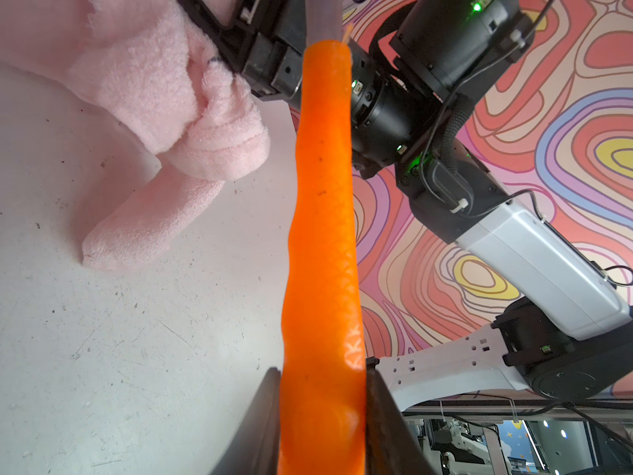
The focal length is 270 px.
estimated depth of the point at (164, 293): 11.1 inches
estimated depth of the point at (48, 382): 7.5 inches
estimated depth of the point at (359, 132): 7.7 inches
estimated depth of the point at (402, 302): 28.6 inches
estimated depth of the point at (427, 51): 6.7 inches
